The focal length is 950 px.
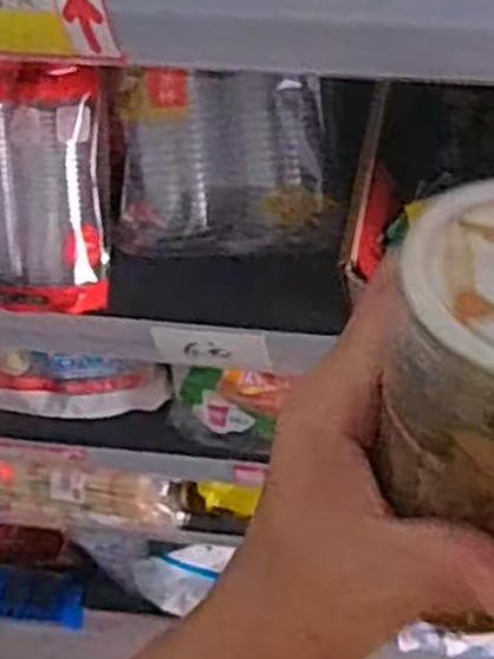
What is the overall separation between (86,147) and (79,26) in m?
0.244

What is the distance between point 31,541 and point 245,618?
4.228ft

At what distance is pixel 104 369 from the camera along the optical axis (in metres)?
0.826

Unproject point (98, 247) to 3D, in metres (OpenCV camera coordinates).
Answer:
(-0.086, -0.050, 0.576)

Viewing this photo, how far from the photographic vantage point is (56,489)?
112.2 centimetres

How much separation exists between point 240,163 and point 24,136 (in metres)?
0.127

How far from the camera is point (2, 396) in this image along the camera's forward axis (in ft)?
2.844

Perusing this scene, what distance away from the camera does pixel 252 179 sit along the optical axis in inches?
21.44

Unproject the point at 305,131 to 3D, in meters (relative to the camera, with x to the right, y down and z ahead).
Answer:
(0.034, -0.115, 0.543)

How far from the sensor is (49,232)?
0.576m

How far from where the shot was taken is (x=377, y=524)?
250 millimetres

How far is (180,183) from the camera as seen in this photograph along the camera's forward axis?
56.1 cm

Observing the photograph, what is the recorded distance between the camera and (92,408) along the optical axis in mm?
844

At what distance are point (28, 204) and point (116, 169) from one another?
0.056 metres

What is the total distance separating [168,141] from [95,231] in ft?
0.226

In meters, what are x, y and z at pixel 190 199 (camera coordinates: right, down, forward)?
(-0.033, -0.078, 0.562)

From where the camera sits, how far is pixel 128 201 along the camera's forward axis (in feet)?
1.859
